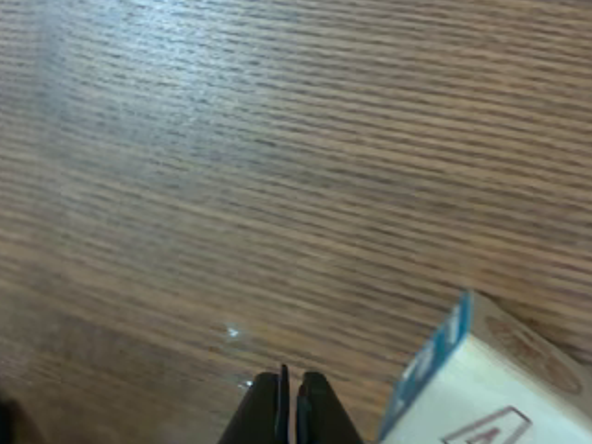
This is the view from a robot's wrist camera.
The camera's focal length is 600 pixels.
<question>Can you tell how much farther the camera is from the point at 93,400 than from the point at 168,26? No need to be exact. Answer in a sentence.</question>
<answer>Depth difference is 3 cm.</answer>
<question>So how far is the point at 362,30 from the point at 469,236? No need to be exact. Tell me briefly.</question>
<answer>5 cm or so.</answer>
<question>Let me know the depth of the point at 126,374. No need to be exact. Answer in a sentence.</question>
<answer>It's about 17 cm away.</answer>
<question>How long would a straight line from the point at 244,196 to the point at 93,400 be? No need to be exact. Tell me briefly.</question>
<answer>Straight line: 8 cm.</answer>
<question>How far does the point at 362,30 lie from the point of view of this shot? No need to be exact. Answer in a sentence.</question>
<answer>I'd estimate 13 cm.</answer>
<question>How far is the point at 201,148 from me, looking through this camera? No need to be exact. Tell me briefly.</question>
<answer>Looks like 15 cm.</answer>
